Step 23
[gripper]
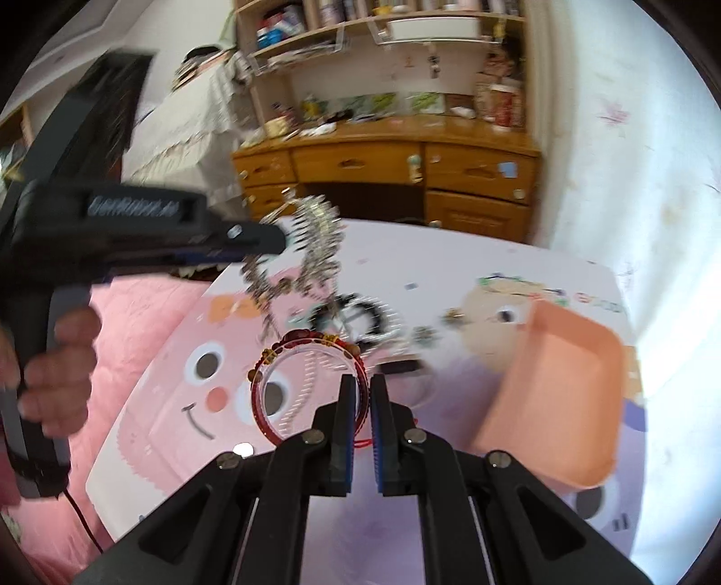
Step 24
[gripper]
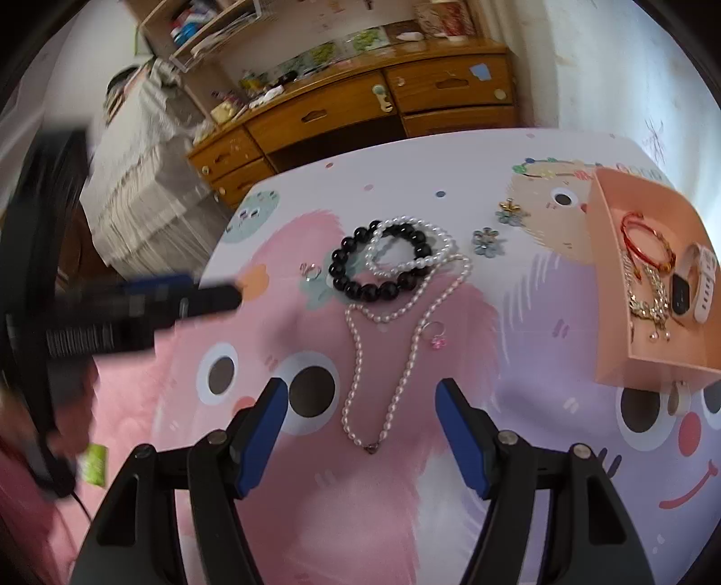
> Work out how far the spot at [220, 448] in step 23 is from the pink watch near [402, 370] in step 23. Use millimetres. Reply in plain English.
Between the spot at [220, 448] in step 23 and the pink watch near [402, 370] in step 23, the distance is 214 millimetres.
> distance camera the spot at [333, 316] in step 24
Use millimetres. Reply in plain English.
The distance between the lens and the spot at [333, 316] in step 24 is 231 millimetres.
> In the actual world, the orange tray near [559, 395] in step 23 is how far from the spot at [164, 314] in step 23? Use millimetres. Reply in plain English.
The real-world distance between the orange tray near [559, 395] in step 23 and the spot at [164, 314] in step 23 is approximately 831 millimetres.
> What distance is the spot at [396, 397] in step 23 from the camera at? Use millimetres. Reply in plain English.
The spot at [396, 397] in step 23 sits 260 millimetres from the camera.
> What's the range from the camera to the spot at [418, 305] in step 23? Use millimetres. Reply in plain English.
The spot at [418, 305] in step 23 is at a depth of 334 millimetres.
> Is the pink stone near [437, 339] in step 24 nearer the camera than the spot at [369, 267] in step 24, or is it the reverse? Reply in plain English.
Between the spot at [369, 267] in step 24 and the pink stone near [437, 339] in step 24, the nearer to the camera turns out to be the pink stone near [437, 339] in step 24.
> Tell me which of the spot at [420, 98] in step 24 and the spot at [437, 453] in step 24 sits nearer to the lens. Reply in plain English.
In the comparison between the spot at [420, 98] in step 24 and the spot at [437, 453] in step 24, the closer to the camera is the spot at [437, 453] in step 24.
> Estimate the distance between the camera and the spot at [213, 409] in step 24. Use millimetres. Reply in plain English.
The distance between the lens and the spot at [213, 409] in step 24 is 231 millimetres.
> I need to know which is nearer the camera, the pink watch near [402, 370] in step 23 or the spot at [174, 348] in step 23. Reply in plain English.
Of the pink watch near [402, 370] in step 23 and the spot at [174, 348] in step 23, the shallower in depth is the pink watch near [402, 370] in step 23.
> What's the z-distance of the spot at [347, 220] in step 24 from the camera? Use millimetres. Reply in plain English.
The spot at [347, 220] in step 24 has a depth from the camera of 287 millimetres.
